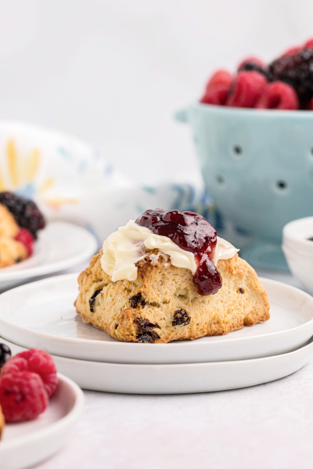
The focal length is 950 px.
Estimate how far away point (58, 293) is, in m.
0.50
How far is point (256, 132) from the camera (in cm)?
60.2
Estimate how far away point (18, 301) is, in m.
0.48
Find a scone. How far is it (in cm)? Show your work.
Pixel: (169, 285)
Edge pixels: (79, 282), (265, 290)
Size in pixels = sqrt((265 - 79)^2 + (290 - 282)^2) = 186 px
Real size: about 8.6 cm
Distance from the camera = focal length * real size / size in pixels = 950 * 8.6 / 186 = 43.9 cm
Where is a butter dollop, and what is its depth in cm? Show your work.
Pixel: (143, 240)
Edge pixels: (103, 251), (238, 250)
Size in pixels = sqrt((238 - 103)^2 + (251 - 250)^2) = 135 px
Real size: about 6.3 cm
Distance from the camera = focal length * real size / size in pixels = 950 * 6.3 / 135 = 44.3 cm
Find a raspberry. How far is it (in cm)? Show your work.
Pixel: (278, 97)
Edge pixels: (258, 99), (297, 96)
Size in pixels = sqrt((297 - 258)^2 + (99 - 96)^2) = 39 px
Real size: about 2.4 cm
Distance from the camera = focal length * real size / size in pixels = 950 * 2.4 / 39 = 58.5 cm
